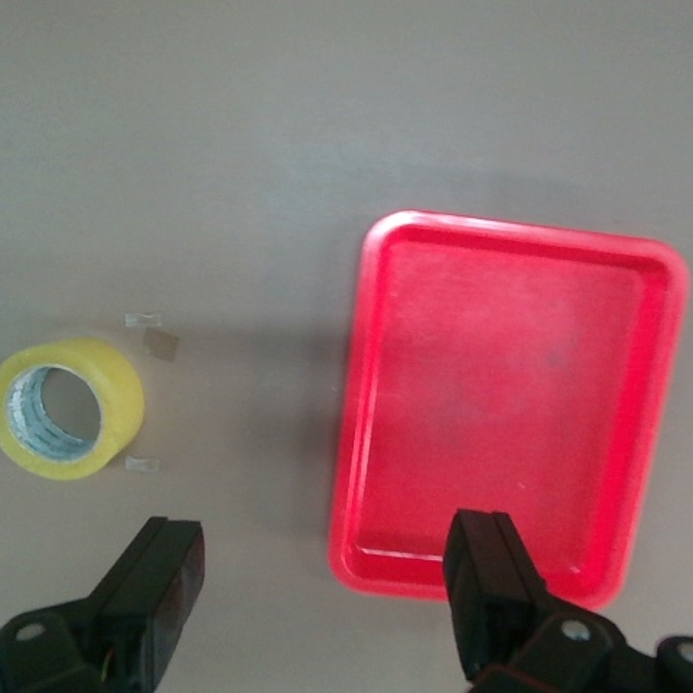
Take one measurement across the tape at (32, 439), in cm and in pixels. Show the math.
Actual size: about 11.1 cm
Edge pixels: (52, 342), (79, 476)
Apparent size = sqrt((79 - 52)^2 + (476 - 342)^2) = 137 px
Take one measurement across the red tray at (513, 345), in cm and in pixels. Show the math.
Actual size: about 26.4 cm
Edge pixels: (346, 396), (656, 433)
Apparent size = sqrt((656 - 346)^2 + (433 - 396)^2) = 312 px
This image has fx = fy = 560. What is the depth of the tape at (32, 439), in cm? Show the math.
Depth = focal length * actual size / apparent size = 560 * 11.1 / 137 = 45.4 cm
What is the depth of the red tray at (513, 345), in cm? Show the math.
Depth = focal length * actual size / apparent size = 560 * 26.4 / 312 = 47.4 cm
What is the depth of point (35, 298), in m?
0.475
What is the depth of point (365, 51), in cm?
44.3
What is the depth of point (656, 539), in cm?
52.0
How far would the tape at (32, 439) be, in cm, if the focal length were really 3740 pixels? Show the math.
Depth = focal length * actual size / apparent size = 3740 * 11.1 / 137 = 303.0 cm
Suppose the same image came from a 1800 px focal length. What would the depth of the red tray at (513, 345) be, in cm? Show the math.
Depth = focal length * actual size / apparent size = 1800 * 26.4 / 312 = 152.3 cm
